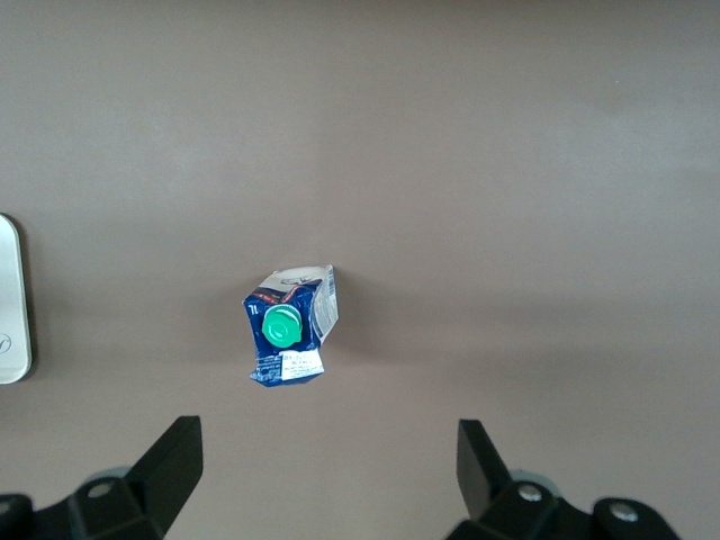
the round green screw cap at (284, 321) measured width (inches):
1.3
